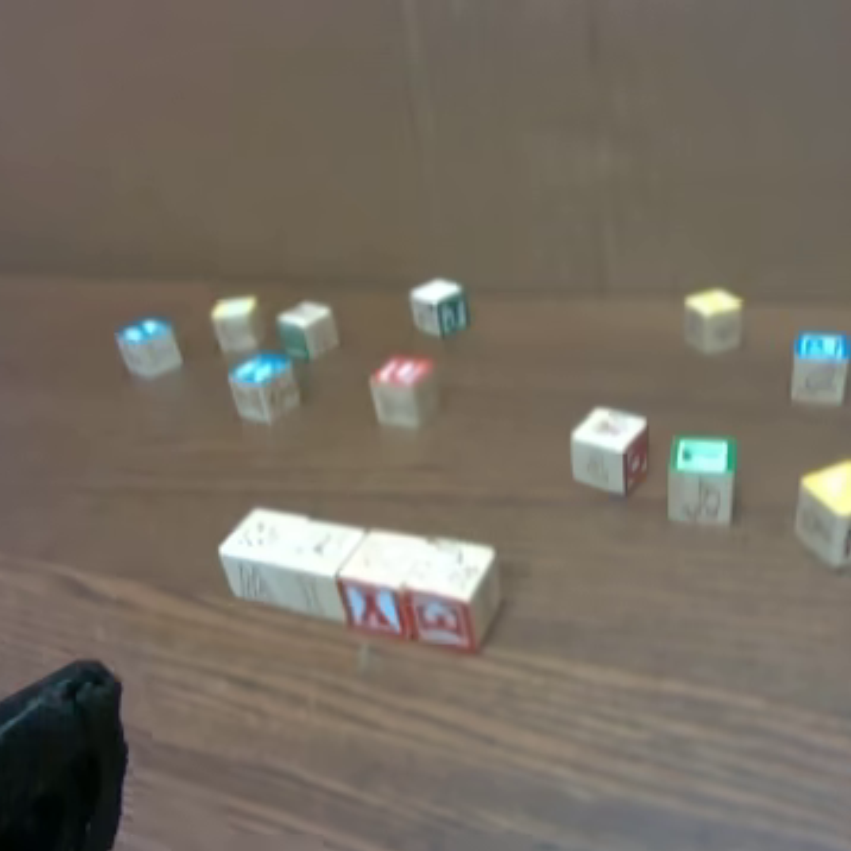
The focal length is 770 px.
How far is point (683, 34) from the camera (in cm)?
50.9
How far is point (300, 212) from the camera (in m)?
0.686
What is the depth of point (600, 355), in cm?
53.4
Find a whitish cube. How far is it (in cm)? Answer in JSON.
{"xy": [847, 500], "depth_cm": 32.6}
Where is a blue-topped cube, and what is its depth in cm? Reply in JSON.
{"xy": [265, 388], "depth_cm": 48.3}
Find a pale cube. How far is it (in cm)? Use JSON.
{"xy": [609, 438], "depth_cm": 38.8}
